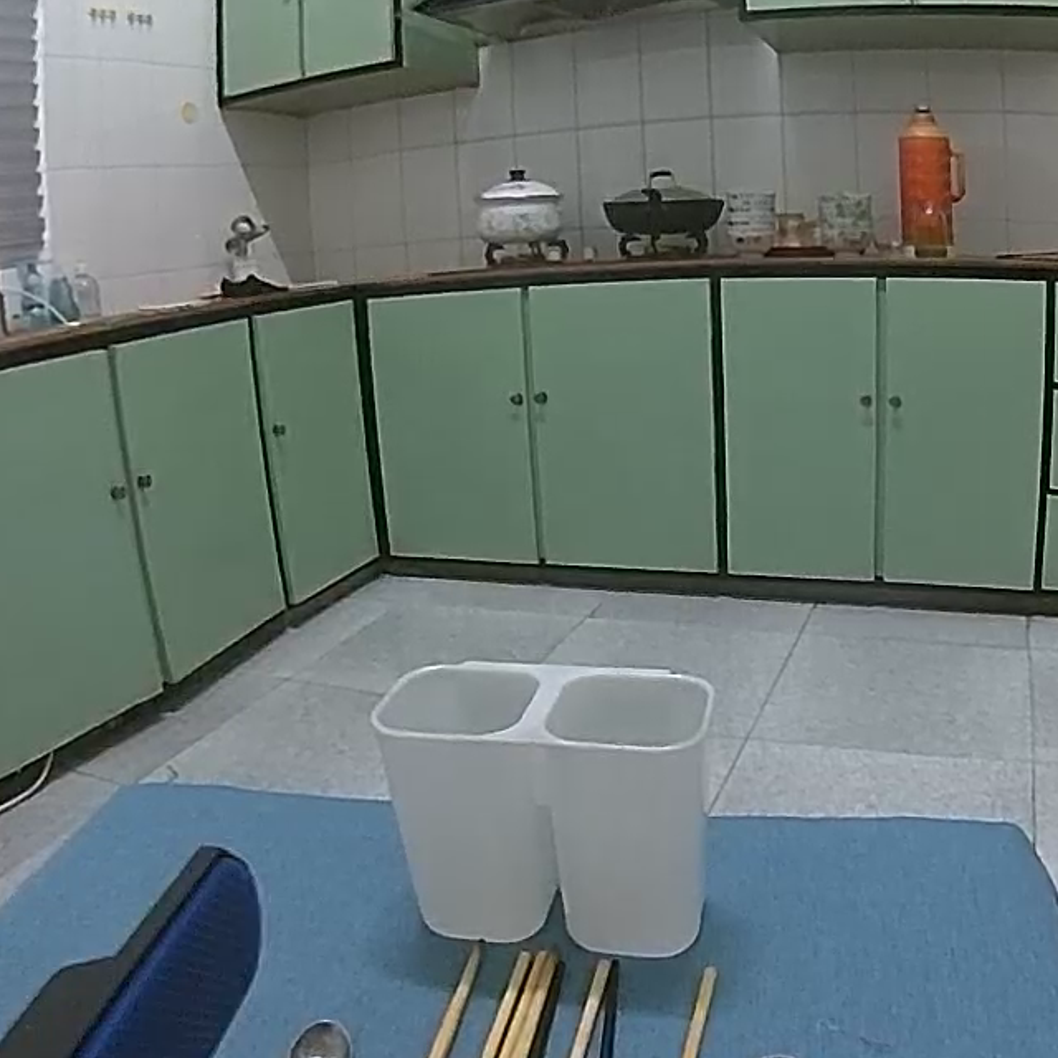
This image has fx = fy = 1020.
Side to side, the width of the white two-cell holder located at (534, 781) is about 0.14 meters.
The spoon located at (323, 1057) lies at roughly 0.38 meters from the camera.
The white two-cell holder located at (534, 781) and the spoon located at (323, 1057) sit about 0.16 meters from each other.
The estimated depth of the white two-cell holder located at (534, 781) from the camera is 0.43 meters.
